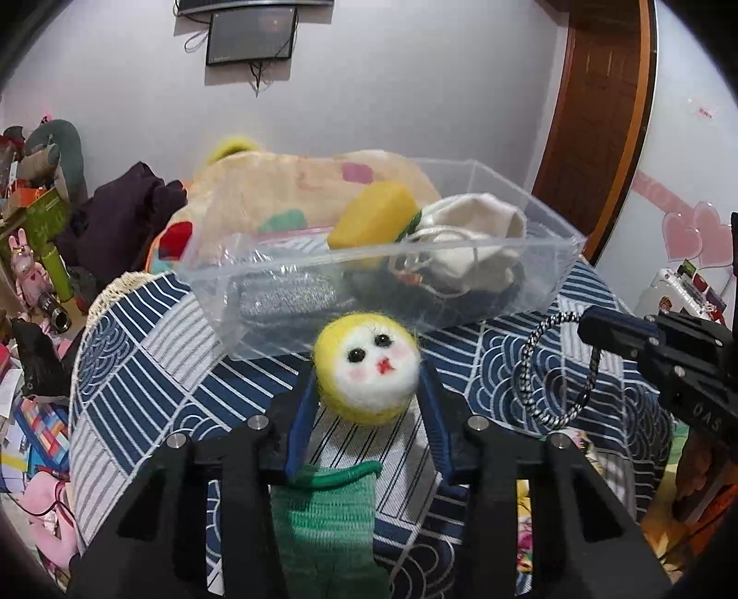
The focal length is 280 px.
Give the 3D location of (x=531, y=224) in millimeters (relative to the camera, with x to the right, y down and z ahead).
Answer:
(139, -64, 209)

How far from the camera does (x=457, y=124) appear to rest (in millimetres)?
1487

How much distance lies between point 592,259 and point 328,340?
4.830ft

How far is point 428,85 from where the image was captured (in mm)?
1256

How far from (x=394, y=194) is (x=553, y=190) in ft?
7.494

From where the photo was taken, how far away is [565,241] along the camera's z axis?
0.521ft

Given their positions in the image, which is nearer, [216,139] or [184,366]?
[184,366]

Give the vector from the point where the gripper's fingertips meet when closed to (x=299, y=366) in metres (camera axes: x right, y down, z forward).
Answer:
(-0.043, 0.007, 0.038)

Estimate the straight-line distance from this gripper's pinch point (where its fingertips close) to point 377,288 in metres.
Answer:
0.044

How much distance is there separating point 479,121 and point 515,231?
6.148 feet

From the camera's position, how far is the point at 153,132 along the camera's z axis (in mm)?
886

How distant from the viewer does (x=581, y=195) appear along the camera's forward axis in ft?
5.010

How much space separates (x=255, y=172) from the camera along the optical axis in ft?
0.745

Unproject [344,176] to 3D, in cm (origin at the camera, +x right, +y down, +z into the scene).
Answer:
(-2.3, -11.7, 25.5)

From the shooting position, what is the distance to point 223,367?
0.161 meters

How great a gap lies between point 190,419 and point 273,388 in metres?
0.058

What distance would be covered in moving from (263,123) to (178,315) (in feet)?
4.364

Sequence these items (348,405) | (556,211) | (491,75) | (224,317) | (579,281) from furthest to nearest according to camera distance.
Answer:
(556,211)
(491,75)
(579,281)
(224,317)
(348,405)

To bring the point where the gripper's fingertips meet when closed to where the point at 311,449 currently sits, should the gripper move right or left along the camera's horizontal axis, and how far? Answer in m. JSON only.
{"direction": "left", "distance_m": 0.030}

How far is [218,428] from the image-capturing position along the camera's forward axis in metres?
0.132

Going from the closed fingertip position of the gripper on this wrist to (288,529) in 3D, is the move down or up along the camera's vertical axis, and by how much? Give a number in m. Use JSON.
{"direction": "down", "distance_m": 0.059}

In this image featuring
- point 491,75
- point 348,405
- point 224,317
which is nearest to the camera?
point 348,405

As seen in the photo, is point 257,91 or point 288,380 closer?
point 288,380

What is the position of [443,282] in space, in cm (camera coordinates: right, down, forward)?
(4.3, -0.9, 15.9)

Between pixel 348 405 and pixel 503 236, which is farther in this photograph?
pixel 503 236

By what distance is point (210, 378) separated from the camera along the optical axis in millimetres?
154

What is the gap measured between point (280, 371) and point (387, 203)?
12.5 centimetres
